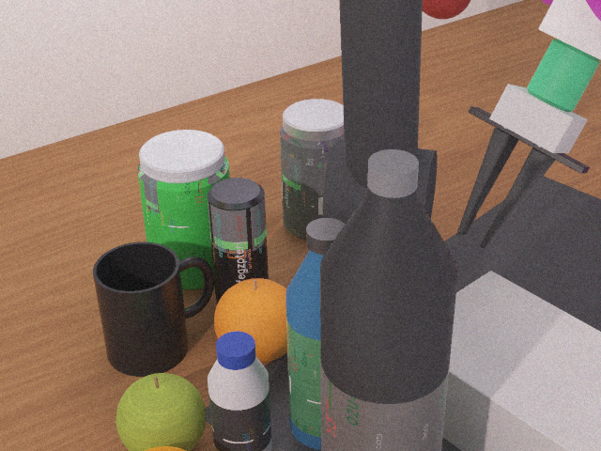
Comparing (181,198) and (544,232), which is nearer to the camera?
(181,198)

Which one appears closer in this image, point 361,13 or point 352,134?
point 361,13

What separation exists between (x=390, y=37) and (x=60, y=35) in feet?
1.900

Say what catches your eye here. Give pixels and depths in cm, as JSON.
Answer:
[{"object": "mug", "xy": [148, 314], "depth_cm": 83.6}, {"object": "bottle", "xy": [386, 318], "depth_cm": 58.4}]

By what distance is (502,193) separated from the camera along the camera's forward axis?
3.676 feet

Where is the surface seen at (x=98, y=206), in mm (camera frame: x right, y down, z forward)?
(-234, -22, 1112)

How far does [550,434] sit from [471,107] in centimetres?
30.2

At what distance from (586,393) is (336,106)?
0.410m

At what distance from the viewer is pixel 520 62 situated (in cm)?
141.4

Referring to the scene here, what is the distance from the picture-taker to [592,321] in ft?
3.039

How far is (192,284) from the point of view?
0.967m

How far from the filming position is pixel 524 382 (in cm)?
75.2

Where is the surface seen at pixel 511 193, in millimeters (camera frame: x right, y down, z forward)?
(185, -28, 845)

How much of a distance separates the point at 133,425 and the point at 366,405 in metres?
0.218

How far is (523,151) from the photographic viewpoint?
1.199 meters

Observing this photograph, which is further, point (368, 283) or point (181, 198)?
point (181, 198)

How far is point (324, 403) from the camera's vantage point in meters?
0.665

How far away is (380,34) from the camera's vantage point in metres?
0.728
